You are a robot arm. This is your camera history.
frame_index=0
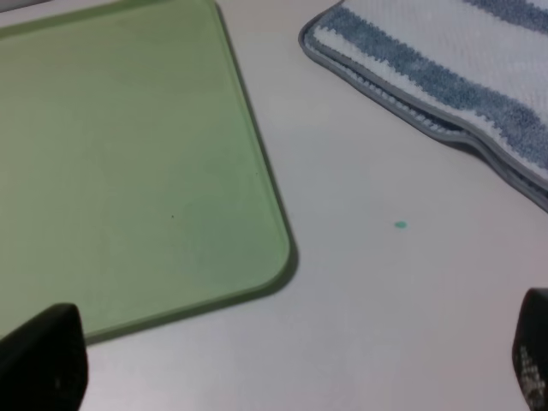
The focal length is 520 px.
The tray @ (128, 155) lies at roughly 45.4 centimetres from the camera.
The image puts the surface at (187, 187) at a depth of 42.9 centimetres.
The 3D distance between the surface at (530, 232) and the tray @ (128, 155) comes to 32.6 centimetres.
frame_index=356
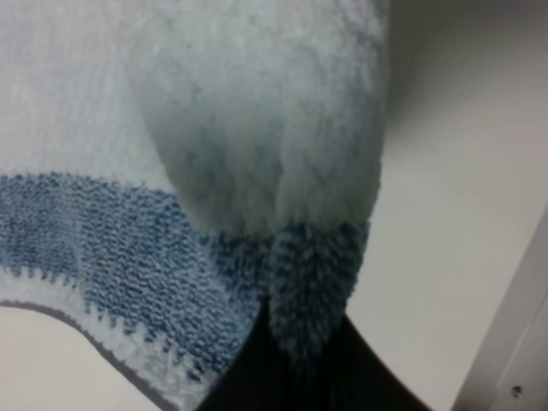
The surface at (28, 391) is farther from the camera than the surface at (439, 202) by 4.9 centimetres.
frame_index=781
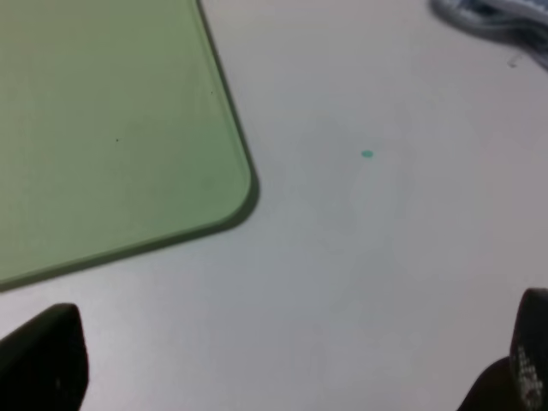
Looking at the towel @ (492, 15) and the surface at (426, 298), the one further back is the towel @ (492, 15).
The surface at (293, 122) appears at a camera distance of 38.7 centimetres.
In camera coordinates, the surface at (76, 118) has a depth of 38.2 centimetres.
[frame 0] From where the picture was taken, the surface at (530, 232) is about 37.9 centimetres away.
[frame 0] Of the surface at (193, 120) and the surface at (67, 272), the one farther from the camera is the surface at (193, 120).
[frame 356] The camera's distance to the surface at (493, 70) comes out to 22.0 centimetres.
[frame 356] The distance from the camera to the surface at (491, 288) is 25.0 centimetres.
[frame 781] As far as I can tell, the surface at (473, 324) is 32.4 centimetres from the camera.
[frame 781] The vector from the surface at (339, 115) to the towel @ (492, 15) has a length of 14.4 centimetres.
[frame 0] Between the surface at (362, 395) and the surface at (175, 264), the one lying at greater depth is the surface at (175, 264).
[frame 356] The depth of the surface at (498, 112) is 22.5 centimetres.
